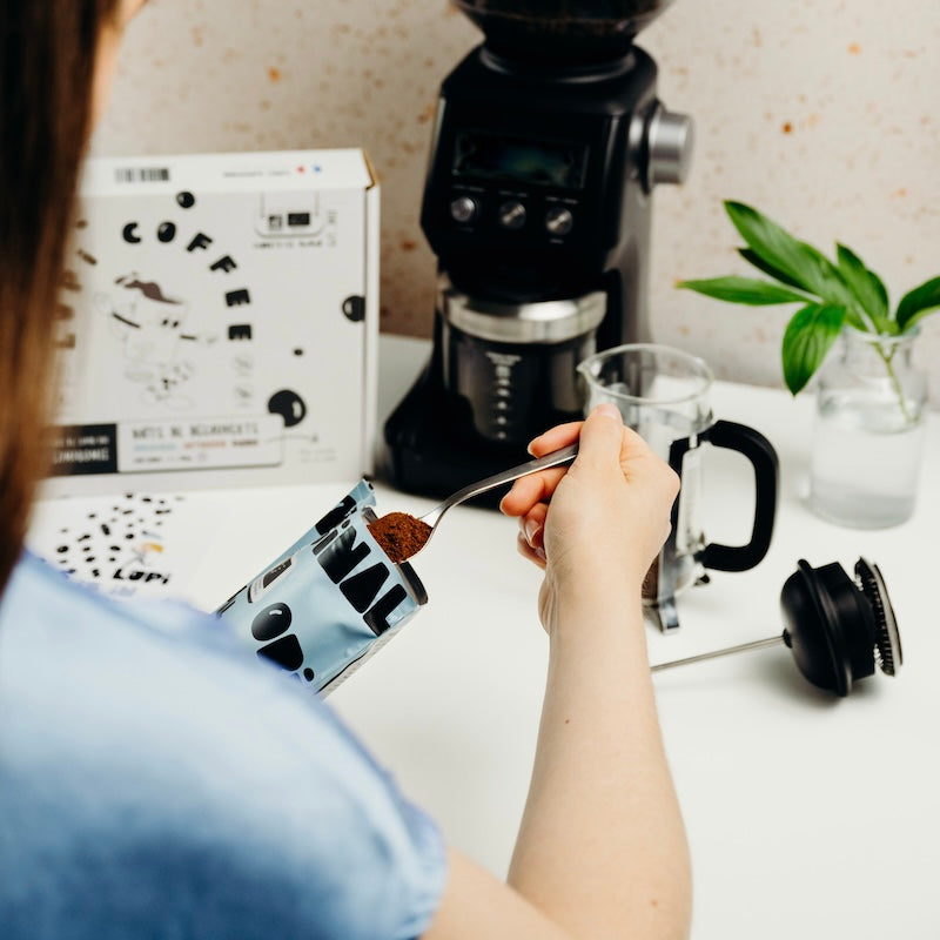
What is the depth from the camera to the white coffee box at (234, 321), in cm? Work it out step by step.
Edges: (215, 155), (215, 486)
Physical size across the line of sight ≈ 28.1 cm
Apparent size = 486 - 155 = 331 px
Focal length ≈ 1260 px
Depth = focal length * physical size / apparent size = 1260 * 28.1 / 331 = 107.0 cm
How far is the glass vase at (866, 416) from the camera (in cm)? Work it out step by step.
Edges: (876, 337), (861, 529)
Physical size across the line of sight ≈ 16.7 cm
Apparent size = sqrt((876 - 861)^2 + (529 - 337)^2) = 193 px
Depth = focal length * physical size / apparent size = 1260 * 16.7 / 193 = 109.0 cm
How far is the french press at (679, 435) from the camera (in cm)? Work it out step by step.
Edges: (592, 355), (677, 628)
Physical size across the line of sight ≈ 22.3 cm
Apparent size = sqrt((677 - 592)^2 + (628 - 355)^2) = 286 px
Depth = focal length * physical size / apparent size = 1260 * 22.3 / 286 = 98.2 cm
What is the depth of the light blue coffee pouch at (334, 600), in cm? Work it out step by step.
Edges: (222, 621), (372, 487)
Physical size across the line of sight ≈ 11.9 cm
Apparent size = sqrt((372 - 222)^2 + (621 - 487)^2) = 201 px
Depth = focal length * physical size / apparent size = 1260 * 11.9 / 201 = 74.6 cm
